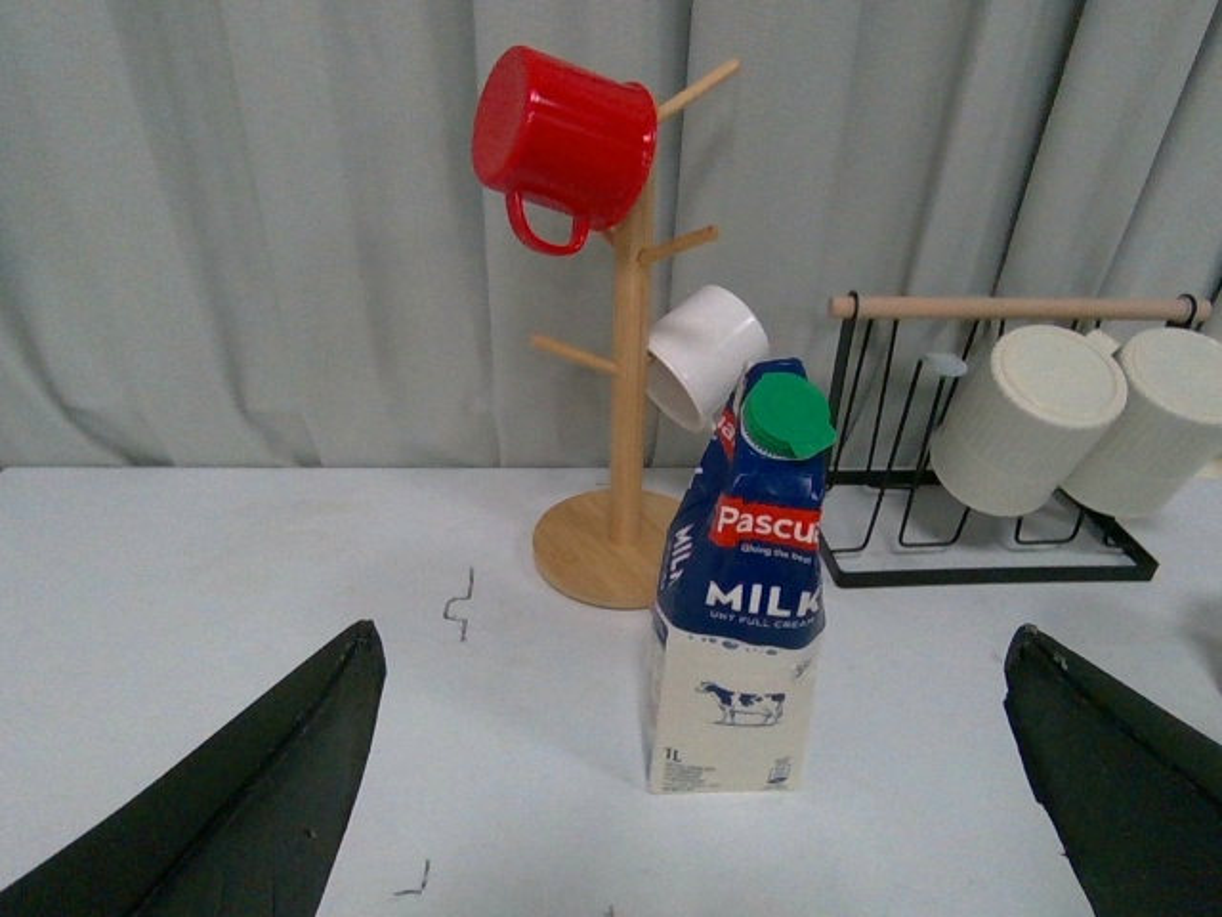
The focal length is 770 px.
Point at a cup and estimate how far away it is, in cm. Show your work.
Position in the image: (566, 134)
Opposite edges: (527, 245), (585, 71)
Size in the image = √((585 - 527)² + (245 - 71)²) = 183 px
Physical size ≈ 8.4 cm
Distance from the camera = focal length × physical size / size in the image = 770 × 8.4 / 183 = 35.3 cm
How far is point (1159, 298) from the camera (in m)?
0.492
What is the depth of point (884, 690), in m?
0.429
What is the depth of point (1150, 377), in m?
0.431
